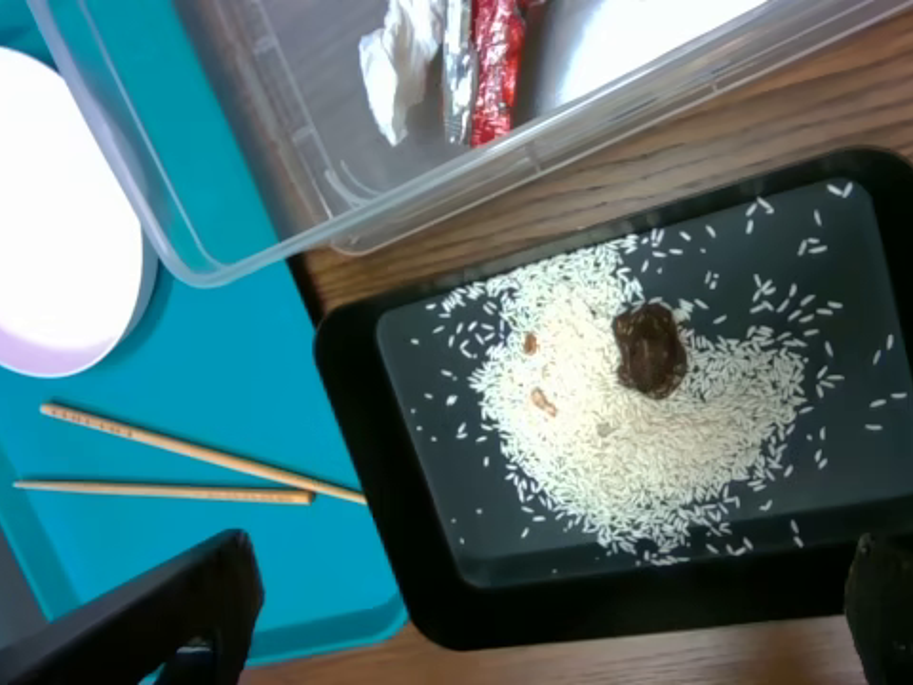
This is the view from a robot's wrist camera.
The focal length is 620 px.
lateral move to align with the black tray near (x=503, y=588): Left: 2.8 cm.
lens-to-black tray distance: 34.6 cm.
